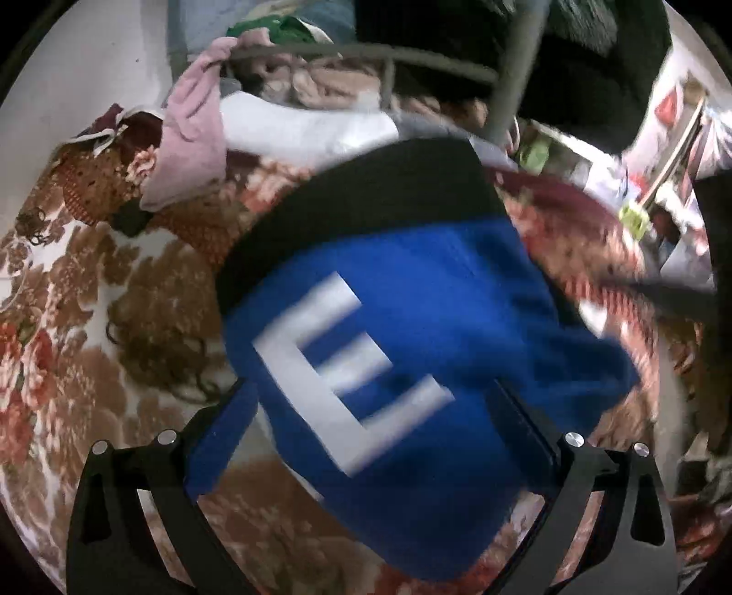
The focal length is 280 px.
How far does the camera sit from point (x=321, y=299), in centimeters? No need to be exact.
18cm
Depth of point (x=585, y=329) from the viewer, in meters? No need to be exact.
0.19m
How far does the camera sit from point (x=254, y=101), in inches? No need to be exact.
16in
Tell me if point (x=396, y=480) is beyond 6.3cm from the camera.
yes
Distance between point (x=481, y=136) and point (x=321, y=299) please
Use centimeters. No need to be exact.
46cm
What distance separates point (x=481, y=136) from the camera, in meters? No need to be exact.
0.43m
